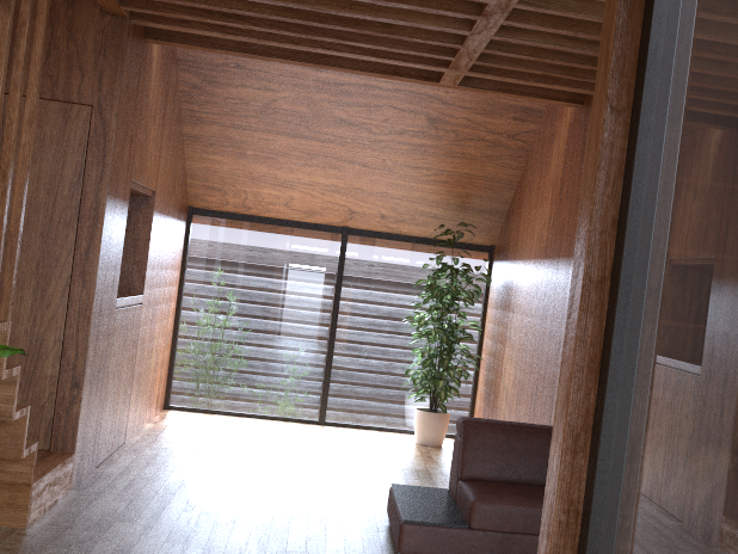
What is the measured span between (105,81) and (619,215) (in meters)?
3.78

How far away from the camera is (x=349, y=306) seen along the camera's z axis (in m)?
8.35

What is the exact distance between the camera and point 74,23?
526 centimetres

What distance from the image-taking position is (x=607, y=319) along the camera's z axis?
2013 millimetres

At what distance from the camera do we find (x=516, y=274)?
7253 millimetres

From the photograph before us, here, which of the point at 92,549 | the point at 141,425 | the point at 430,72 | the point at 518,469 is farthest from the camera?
the point at 141,425

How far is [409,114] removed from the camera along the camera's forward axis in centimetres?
710

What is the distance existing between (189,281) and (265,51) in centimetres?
295

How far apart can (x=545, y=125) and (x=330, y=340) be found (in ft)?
8.30

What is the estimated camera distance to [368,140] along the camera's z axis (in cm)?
738

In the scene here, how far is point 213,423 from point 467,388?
1994 mm

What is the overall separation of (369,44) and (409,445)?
3.56 m

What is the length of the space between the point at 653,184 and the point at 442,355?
5.90m

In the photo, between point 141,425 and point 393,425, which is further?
point 393,425

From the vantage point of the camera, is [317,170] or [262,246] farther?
[262,246]

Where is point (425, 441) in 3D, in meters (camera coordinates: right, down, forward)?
(0.42, 1.22, 7.83)

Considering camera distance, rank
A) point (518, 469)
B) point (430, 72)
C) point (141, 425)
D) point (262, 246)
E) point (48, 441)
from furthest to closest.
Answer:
1. point (262, 246)
2. point (141, 425)
3. point (430, 72)
4. point (48, 441)
5. point (518, 469)

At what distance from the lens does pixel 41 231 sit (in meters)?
5.26

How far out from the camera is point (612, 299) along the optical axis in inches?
78.6

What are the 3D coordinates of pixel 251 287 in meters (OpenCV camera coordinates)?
(-0.90, 0.08, 8.33)

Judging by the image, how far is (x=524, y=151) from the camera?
288 inches

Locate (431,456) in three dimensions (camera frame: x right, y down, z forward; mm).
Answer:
(439, 1256, 7381)

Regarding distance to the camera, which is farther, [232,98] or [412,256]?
[412,256]
